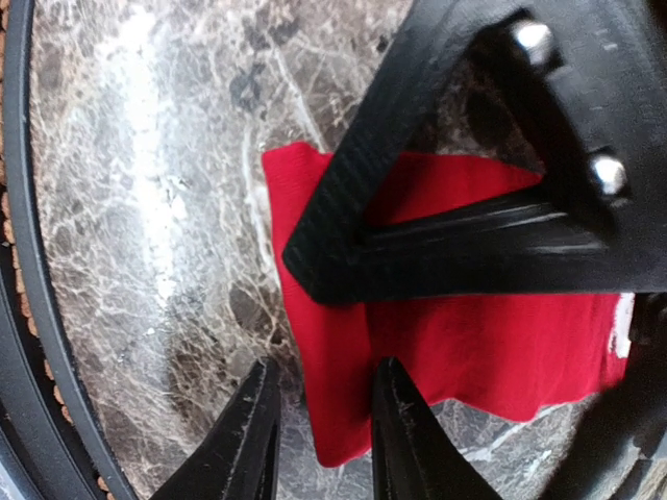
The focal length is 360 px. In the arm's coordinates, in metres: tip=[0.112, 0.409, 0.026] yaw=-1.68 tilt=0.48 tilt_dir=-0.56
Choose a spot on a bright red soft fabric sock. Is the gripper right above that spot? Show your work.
Bright red soft fabric sock: pixel (511, 354)
Going straight down, the gripper lands at: (322, 365)
Error right in the picture ≈ 0.060 m
Error up in the picture ≈ -0.006 m (measured in the arm's xy plane; from this camera angle, the point appears above the landing spot)
Picture right, in the arm's axes = (cos(yaw), sin(yaw)) = (cos(-1.68), sin(-1.68)) = (-0.109, -0.994)
Picture up, in the arm's axes = (-sin(yaw), cos(yaw)) = (0.994, -0.109)
Move = error right × picture right + error up × picture up = 0.060 × (-0.109, -0.994) + (-0.006) × (0.994, -0.109) = (-0.013, -0.059) m
Goal = tip + move = (0.112, 0.409) + (-0.013, -0.059) = (0.099, 0.350) m
Distance to move = √((-0.013)² + (-0.059)²) = 0.060 m
Lined up (within 0.02 m)? 0.060 ≥ 0.02, so no
